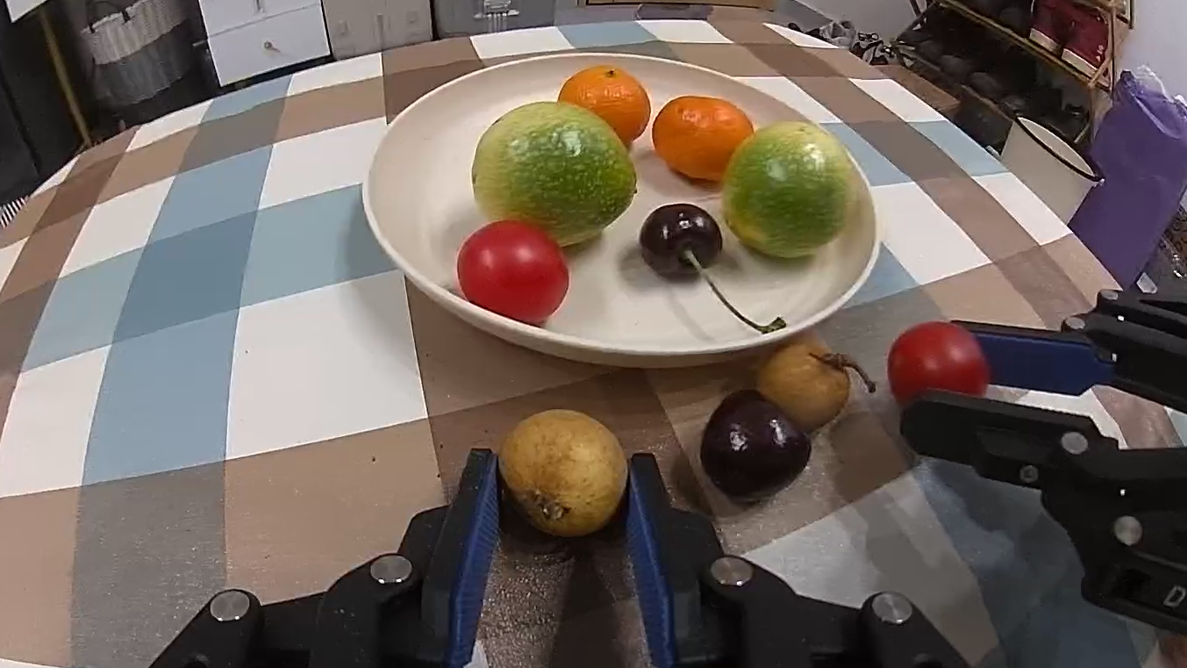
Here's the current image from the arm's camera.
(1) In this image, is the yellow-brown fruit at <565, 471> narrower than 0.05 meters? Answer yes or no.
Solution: Yes.
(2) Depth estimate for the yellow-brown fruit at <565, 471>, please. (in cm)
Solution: The yellow-brown fruit at <565, 471> sits about 11 centimeters away.
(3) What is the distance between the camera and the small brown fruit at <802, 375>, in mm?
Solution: 131 millimeters or so.
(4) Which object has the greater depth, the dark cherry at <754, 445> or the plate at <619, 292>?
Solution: My answer is the plate.
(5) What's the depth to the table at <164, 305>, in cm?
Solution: Roughly 18 centimeters from the viewpoint.
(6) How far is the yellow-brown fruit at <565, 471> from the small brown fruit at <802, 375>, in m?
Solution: Somewhere around 0.07 meters.
